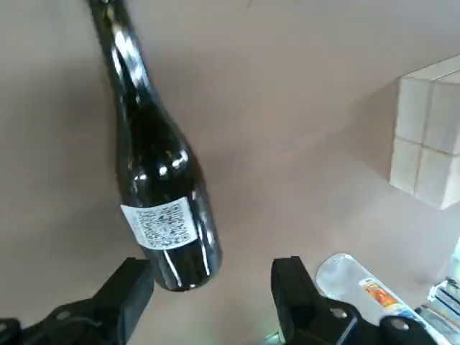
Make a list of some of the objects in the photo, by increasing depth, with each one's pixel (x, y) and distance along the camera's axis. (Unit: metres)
1. dark glass bottle: [165, 201]; 0.254 m
2. white block cube: [425, 159]; 0.430 m
3. clear plastic bottle: [341, 277]; 0.527 m

